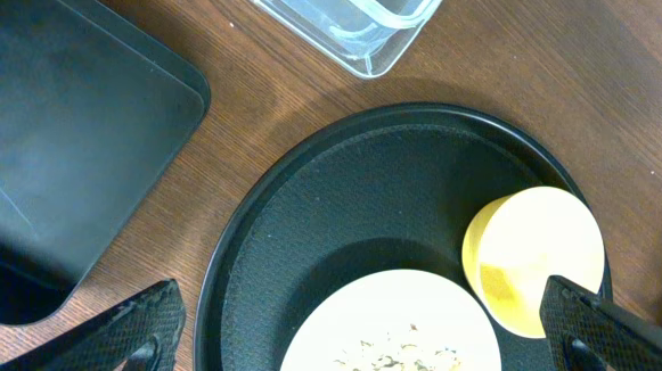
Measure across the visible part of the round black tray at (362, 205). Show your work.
Actual size: about 30.1 cm
Opposite edges: (202, 290), (541, 147)
Apparent size = sqrt((541 - 202)^2 + (290 - 147)^2) = 368 px
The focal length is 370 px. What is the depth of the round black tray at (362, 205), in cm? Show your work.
Depth = focal length * actual size / apparent size = 370 * 30.1 / 368 = 30.3 cm
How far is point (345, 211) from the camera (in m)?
0.30
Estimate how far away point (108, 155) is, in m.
0.26
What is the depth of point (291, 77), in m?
0.30
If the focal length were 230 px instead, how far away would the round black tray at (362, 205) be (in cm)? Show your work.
Depth = focal length * actual size / apparent size = 230 * 30.1 / 368 = 18.8 cm
